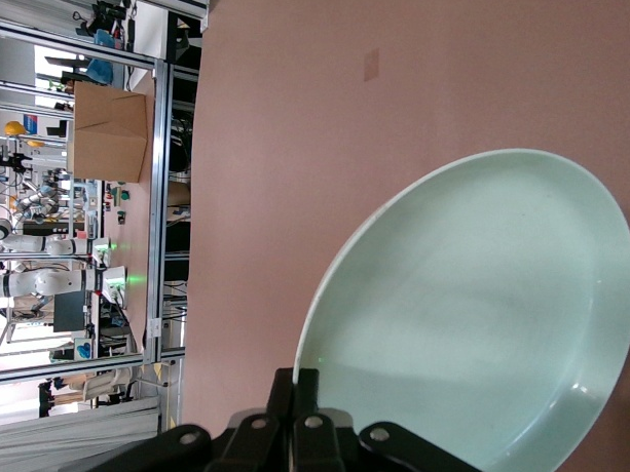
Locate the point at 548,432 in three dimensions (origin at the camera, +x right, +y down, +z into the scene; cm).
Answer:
(11.4, 9.6, 19.0)

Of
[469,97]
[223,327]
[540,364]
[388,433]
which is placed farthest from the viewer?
[223,327]

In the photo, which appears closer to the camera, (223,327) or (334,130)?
(334,130)

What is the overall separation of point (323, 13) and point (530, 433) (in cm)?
47.8

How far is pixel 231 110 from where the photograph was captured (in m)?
0.751

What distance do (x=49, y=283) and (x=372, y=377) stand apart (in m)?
2.145

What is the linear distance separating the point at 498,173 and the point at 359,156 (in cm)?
27.7

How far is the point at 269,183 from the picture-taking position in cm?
60.5

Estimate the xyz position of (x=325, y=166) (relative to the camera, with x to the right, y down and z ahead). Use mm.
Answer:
(12, -82, 473)

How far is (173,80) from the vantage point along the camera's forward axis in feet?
5.097

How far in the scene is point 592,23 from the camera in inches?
9.08

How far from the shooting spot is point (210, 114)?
86.6cm

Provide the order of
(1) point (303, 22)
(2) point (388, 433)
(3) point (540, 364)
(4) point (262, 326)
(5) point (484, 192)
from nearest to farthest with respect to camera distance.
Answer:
(2) point (388, 433) < (5) point (484, 192) < (3) point (540, 364) < (1) point (303, 22) < (4) point (262, 326)

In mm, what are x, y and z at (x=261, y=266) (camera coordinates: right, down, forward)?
(-84, 48, 628)

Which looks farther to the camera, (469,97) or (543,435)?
(469,97)

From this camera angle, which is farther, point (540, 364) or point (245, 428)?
point (540, 364)

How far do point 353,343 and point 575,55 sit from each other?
22.3 centimetres

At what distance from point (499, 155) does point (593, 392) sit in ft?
0.425

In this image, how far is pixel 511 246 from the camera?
0.539 ft

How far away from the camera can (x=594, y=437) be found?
0.225 metres

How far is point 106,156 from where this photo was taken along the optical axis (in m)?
1.628

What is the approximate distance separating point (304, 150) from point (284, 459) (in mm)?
434

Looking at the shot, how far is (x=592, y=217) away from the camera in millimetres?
167
